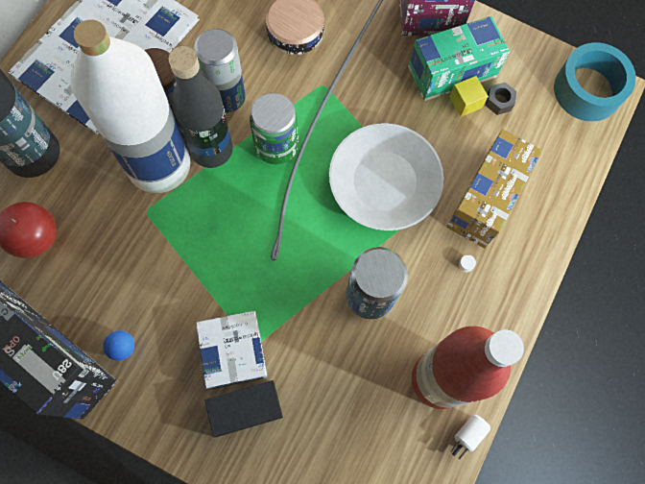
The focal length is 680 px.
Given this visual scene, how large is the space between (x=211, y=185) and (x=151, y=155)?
13.1 centimetres

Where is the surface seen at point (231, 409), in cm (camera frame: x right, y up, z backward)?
(-11.0, -20.3, -82.3)

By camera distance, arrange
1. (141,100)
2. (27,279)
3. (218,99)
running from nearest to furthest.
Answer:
(141,100), (218,99), (27,279)

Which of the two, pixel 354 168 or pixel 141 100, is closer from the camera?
pixel 141 100

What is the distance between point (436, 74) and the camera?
918mm

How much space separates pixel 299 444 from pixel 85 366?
0.27 metres

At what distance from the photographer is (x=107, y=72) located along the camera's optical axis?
67.8 cm

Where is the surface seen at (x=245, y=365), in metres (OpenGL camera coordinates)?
(-0.096, -0.153, -0.842)

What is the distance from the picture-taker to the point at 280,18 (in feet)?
3.21

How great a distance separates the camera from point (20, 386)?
27.83 inches

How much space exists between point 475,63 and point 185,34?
425mm

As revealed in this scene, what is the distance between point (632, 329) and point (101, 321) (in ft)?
4.19

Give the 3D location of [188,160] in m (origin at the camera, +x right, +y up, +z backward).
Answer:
(-0.184, 0.111, -0.934)

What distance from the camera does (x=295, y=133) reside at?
888mm

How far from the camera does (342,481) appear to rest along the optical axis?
83.2 cm

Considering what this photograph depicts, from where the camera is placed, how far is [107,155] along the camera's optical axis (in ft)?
3.11

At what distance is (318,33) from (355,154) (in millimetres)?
188

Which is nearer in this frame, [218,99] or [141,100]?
[141,100]

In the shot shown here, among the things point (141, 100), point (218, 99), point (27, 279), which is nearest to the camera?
point (141, 100)

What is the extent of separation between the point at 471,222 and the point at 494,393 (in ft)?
0.86

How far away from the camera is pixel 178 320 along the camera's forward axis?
884 millimetres

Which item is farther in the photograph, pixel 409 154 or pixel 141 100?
pixel 409 154

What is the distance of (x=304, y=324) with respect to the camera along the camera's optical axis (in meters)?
0.89
